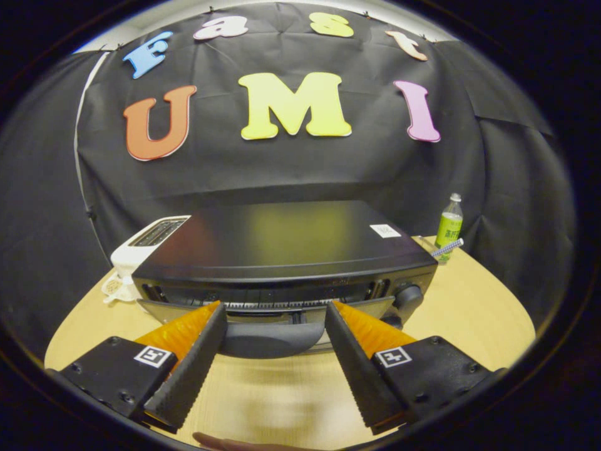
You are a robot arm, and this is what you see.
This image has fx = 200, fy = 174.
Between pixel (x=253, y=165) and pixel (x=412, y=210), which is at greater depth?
That would be pixel (x=412, y=210).
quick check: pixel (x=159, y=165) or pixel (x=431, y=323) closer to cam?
Pixel (x=431, y=323) is nearer.
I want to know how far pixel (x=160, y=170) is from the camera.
Roughly 20.9 inches.
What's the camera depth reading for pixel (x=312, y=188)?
24.0 inches, roughly.
